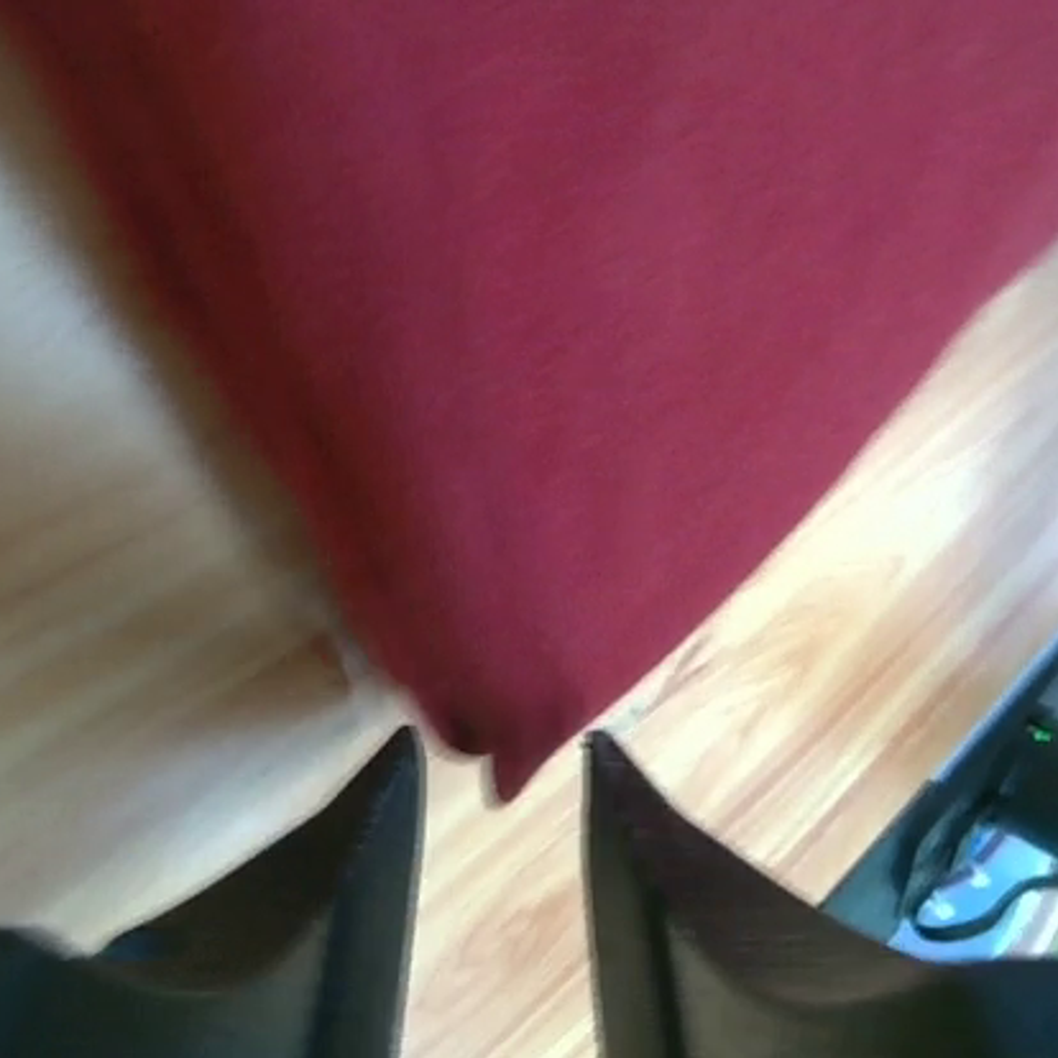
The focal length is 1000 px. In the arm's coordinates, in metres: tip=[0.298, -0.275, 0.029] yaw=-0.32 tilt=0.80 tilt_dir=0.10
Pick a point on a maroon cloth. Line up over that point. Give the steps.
Maroon cloth: at (555, 287)
Spot straight below the gripper: (457, 728)
Offset right in the picture ≈ 0.021 m
Offset up in the picture ≈ 0.063 m
Picture right, in the arm's axes = (cos(yaw), sin(yaw)) = (cos(-0.32), sin(-0.32)) = (0.949, -0.315)
Picture up, in the arm's axes = (-sin(yaw), cos(yaw)) = (0.315, 0.949)
Move = offset right · picture right + offset up · picture up = 0.021 · (0.949, -0.315) + 0.063 · (0.315, 0.949) = (0.040, 0.053) m
Target = tip + move = (0.298, -0.275) + (0.040, 0.053) = (0.338, -0.222) m
Distance to move = √(0.040² + 0.053²) = 0.066 m
Lined up to begin with (within 0.02 m)? 0.066 ≥ 0.02, so no
